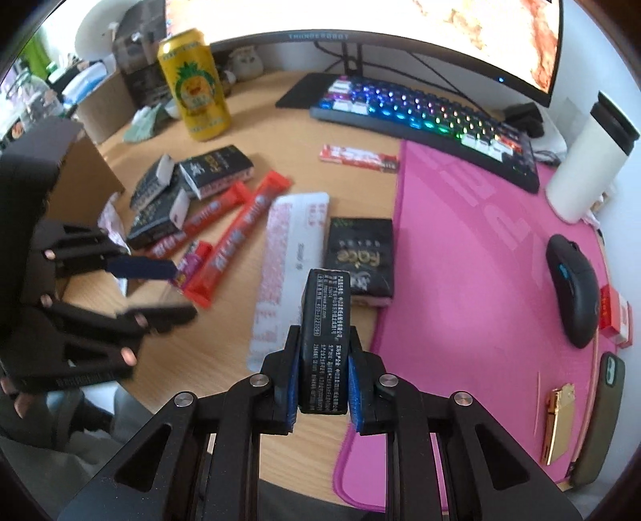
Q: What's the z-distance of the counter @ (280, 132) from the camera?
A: 0.274 meters
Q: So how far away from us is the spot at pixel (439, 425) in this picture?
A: 0.063 meters
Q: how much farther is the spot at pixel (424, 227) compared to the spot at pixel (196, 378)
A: 0.043 meters
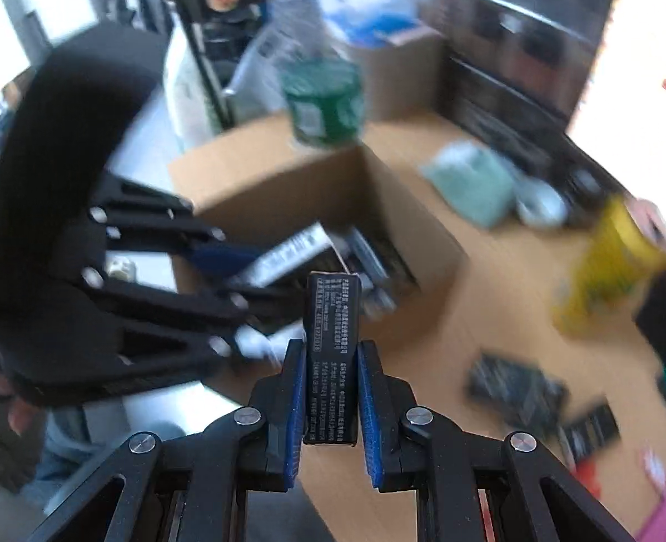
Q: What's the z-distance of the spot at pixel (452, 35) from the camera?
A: 0.389 meters
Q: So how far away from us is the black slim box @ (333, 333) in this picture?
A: 0.115 meters
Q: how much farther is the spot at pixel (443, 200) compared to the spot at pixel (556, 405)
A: 0.168 meters
